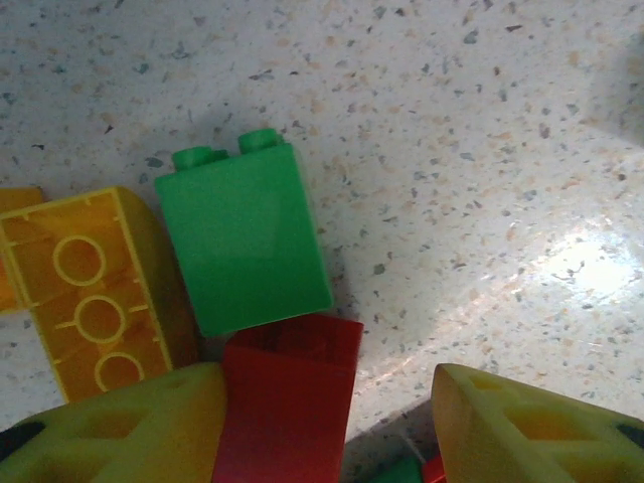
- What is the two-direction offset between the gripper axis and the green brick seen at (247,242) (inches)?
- Move 0.7 in left and 1.3 in up.
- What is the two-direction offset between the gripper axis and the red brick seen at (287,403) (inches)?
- Move 0.4 in left and 0.2 in down.
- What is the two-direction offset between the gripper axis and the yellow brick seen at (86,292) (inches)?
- Move 2.7 in left and 0.4 in up.
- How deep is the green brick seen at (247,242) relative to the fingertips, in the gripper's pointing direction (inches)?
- Approximately 0.4 in.
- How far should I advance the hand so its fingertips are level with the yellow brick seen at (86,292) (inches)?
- 0.9 in from the fingertips.
